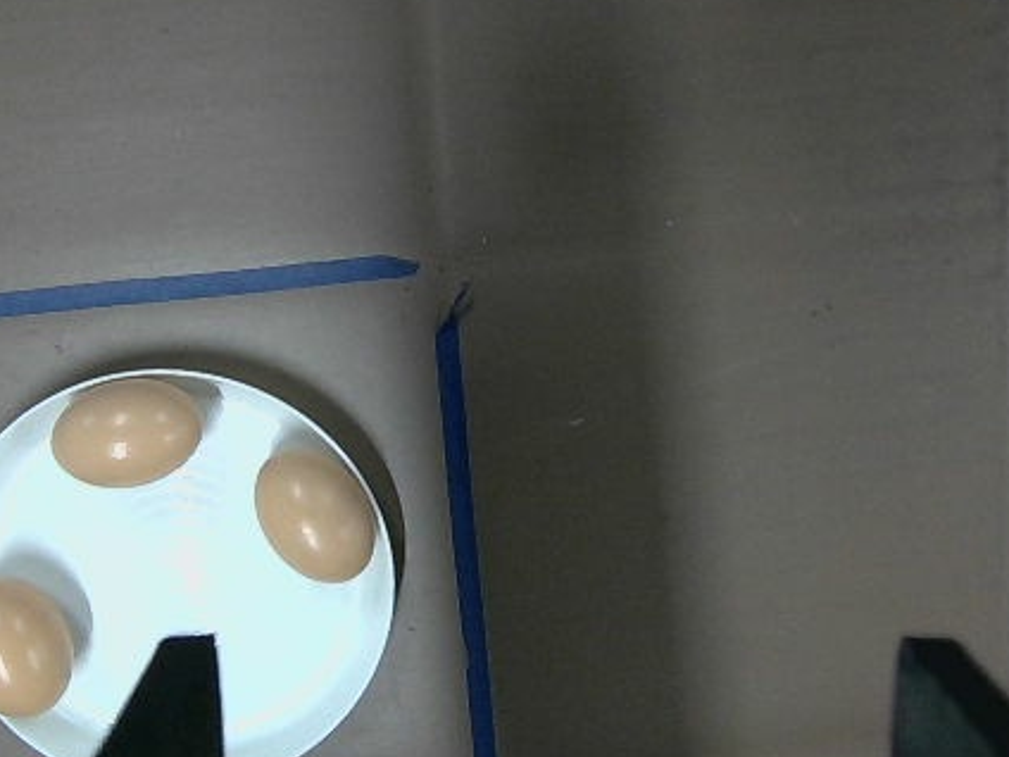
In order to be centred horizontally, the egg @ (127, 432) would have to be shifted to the right.
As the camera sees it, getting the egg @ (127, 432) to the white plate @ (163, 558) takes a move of 0.3 cm to the right, 5.7 cm down and 4.2 cm forward.
